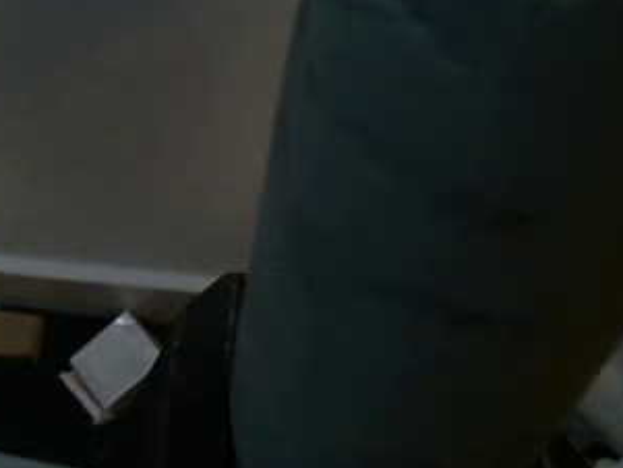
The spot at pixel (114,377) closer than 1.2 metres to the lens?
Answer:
yep
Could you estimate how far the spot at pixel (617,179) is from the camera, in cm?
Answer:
about 5.1 centimetres
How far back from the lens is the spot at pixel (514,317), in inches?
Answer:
about 2.2 inches
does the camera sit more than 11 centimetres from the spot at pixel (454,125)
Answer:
nope
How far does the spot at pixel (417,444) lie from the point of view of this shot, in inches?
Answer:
about 2.2 inches
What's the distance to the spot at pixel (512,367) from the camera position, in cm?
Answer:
about 5.6 centimetres
